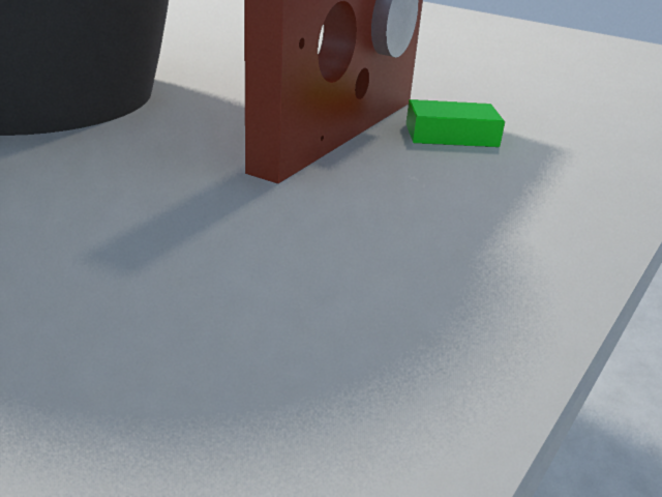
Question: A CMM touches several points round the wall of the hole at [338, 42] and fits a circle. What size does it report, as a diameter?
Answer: Around 2 inches

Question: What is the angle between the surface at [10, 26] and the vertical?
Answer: Around 12°

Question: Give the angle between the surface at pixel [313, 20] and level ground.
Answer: Around 90°

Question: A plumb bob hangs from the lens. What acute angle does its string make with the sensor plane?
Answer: Around 31°

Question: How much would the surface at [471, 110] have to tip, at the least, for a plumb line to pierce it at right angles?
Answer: Around 0°

